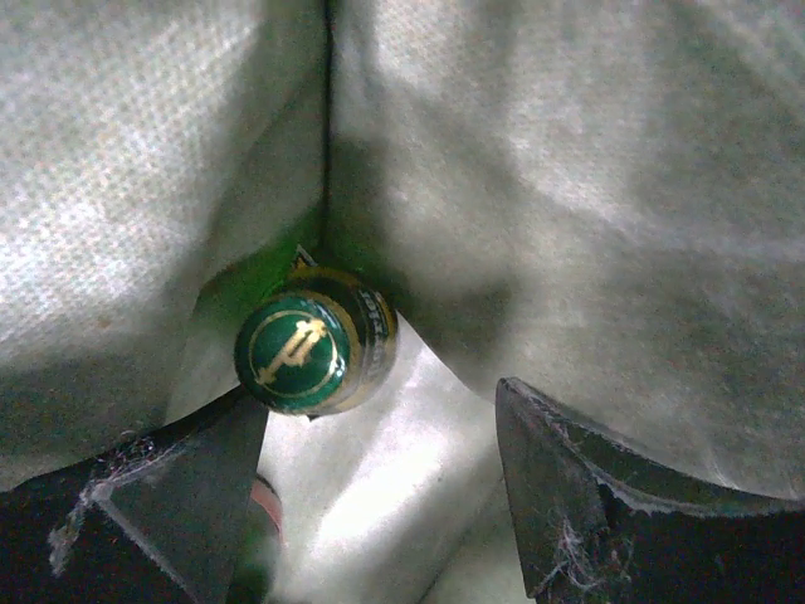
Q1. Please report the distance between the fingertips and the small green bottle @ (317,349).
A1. approximately 0.047 meters

